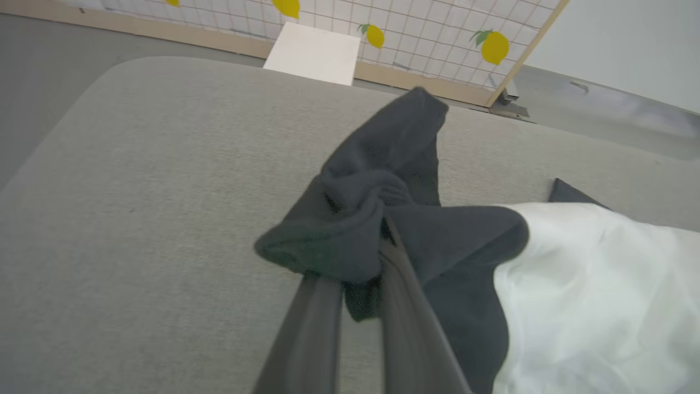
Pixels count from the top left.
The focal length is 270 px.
1. Tell me which of the point at x=97, y=125 and the point at x=625, y=115 is more distant from the lens. Answer in JSON.
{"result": "point at x=625, y=115"}
2. Along the viewing direction, how far away is the point at x=112, y=288 in inches? Answer in JSON.
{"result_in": 7.8}
3. Check: the point at x=259, y=156 nearer than 20 inches to camera? Answer in JSON.
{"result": true}
